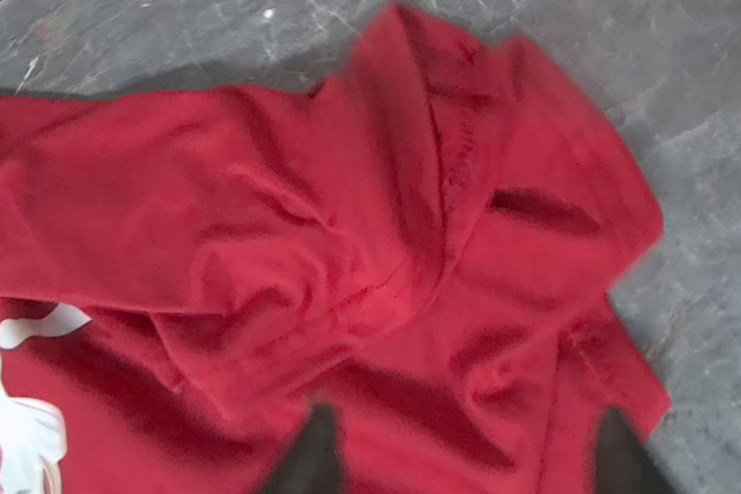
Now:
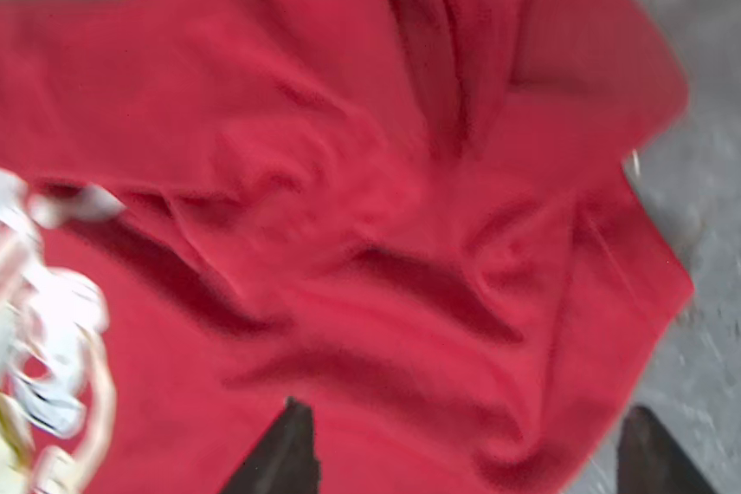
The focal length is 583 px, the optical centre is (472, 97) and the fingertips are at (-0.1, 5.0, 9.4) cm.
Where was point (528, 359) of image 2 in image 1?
[518, 482]
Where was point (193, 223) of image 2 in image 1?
[179, 344]
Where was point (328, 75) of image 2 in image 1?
[319, 193]
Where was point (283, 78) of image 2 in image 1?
[275, 195]
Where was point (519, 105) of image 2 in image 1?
[504, 225]
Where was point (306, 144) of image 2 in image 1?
[299, 262]
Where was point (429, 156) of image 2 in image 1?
[418, 275]
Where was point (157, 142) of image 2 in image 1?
[143, 260]
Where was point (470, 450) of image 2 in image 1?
out of view
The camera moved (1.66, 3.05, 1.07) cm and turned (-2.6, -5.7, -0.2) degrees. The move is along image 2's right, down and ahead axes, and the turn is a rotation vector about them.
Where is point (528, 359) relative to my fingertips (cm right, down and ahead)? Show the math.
Same point in image 1: (518, 482)
Lens distortion: small, but non-square pixels can throw off triangulation
Depth by eye ≈ 19.7 cm
Right of the camera ≈ 1.9 cm
Down from the camera ≈ 8.3 cm
From the fingertips = (right, down, depth) − fingertips = (1.9, 8.3, 19.7) − (-0.1, 5.0, 9.4) = (2.0, 3.3, 10.3) cm
Between the fingers? no
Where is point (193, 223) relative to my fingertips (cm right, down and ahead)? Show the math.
Same point in image 1: (179, 344)
Lens distortion: small, but non-square pixels can throw off triangulation
Depth by eye ≈ 22.0 cm
Right of the camera ≈ -10.5 cm
Down from the camera ≈ 4.4 cm
From the fingertips = (right, down, depth) − fingertips = (-10.5, 4.4, 22.0) − (-0.1, 5.0, 9.4) = (-10.4, -0.6, 12.6) cm
Between the fingers? no
